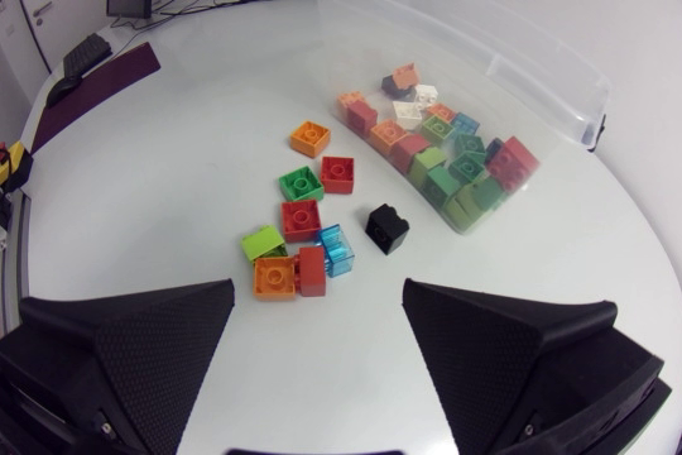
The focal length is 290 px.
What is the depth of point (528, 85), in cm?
11.1
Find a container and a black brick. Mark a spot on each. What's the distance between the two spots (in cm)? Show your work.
Container: at (544, 78), depth: about 21.0 cm
Black brick: at (387, 225), depth: about 23.2 cm
Difference across the image: about 23.7 cm
Depth difference = 23.2 - 21.0 = 2.2 cm
Total distance = sqrt(difference across the image^2 + depth difference^2) = sqrt(23.7^2 + 2.2^2) = 23.8 cm
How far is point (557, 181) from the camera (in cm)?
30.6
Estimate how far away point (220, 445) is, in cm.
16.0
